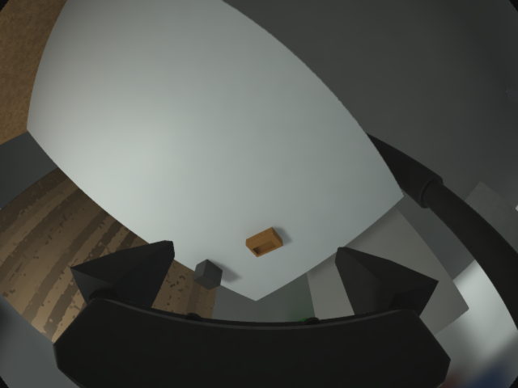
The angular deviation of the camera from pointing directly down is 30°.
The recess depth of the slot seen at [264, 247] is 1.1 centimeters.
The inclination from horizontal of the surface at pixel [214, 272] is 90°.
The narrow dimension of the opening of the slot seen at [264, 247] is 2.2 centimeters.
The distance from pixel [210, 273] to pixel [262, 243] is 15.2 centimeters.
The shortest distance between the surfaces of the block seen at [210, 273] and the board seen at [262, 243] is 11.6 centimeters.
